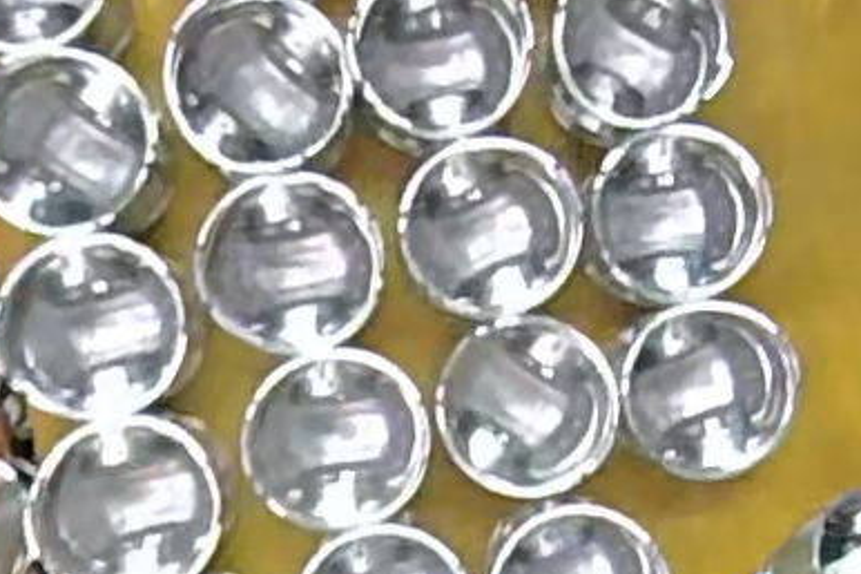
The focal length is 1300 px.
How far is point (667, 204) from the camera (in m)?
0.656
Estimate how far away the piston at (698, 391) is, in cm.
69.9
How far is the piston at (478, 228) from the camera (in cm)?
68.6
